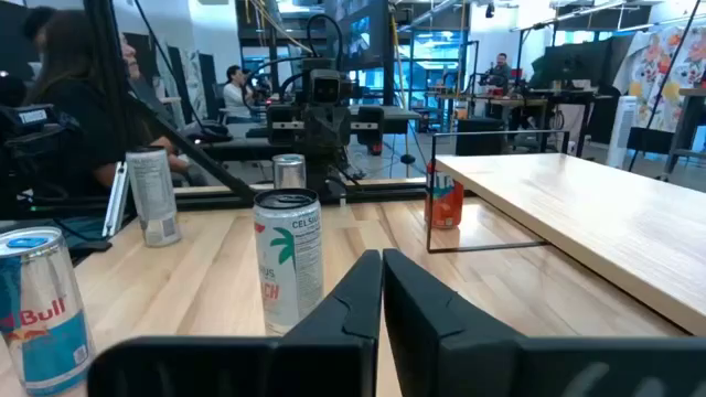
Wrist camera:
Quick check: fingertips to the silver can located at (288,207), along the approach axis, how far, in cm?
16.9cm.
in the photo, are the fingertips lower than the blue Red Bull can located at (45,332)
No.
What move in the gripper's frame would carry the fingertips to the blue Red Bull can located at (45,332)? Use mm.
Left by 253mm, then down by 141mm, then forward by 131mm.
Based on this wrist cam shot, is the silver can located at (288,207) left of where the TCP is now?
Yes.
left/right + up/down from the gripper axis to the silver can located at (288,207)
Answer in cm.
Left by 6.0cm, then down by 4.9cm.
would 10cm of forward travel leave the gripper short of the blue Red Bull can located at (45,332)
Yes.
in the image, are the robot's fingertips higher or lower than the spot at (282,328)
Higher.
